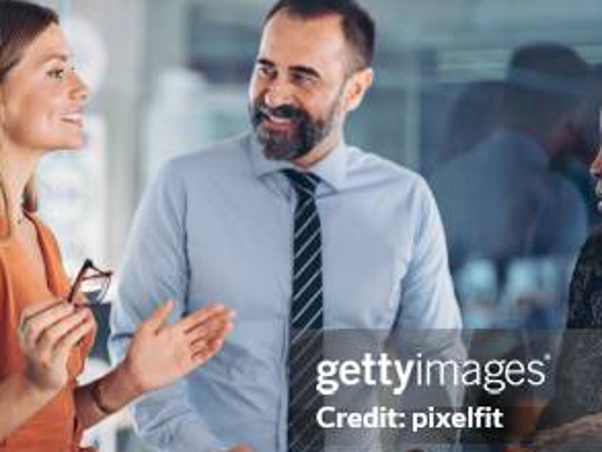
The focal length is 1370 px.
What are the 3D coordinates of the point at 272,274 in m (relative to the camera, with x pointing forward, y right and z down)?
(3.03, -0.06, 0.11)

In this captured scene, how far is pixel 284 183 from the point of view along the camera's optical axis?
3.09 m

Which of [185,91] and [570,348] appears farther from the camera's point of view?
[185,91]

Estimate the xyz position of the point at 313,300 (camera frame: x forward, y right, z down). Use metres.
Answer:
(3.02, 0.03, 0.16)

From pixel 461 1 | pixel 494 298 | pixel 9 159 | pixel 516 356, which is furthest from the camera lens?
pixel 461 1

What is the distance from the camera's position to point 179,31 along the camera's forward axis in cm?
604

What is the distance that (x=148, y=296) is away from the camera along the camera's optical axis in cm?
301

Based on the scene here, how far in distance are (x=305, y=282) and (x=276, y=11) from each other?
63cm

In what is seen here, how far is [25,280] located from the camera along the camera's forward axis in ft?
7.87

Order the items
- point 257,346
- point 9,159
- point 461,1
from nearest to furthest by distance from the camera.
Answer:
point 9,159, point 257,346, point 461,1

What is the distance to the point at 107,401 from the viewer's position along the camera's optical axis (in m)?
2.54

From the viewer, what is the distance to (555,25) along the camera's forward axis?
5016mm

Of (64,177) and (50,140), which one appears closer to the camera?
(50,140)

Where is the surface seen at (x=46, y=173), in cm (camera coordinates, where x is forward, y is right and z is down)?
(573, -107, -22)

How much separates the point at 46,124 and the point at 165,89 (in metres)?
3.48

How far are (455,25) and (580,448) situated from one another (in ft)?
10.1

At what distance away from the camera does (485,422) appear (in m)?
3.22

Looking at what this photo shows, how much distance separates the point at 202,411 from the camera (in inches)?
120

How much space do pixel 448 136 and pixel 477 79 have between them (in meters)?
0.34

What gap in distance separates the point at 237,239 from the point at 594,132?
1.33m

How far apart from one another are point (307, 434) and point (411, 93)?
2375mm

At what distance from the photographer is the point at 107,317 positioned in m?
3.75
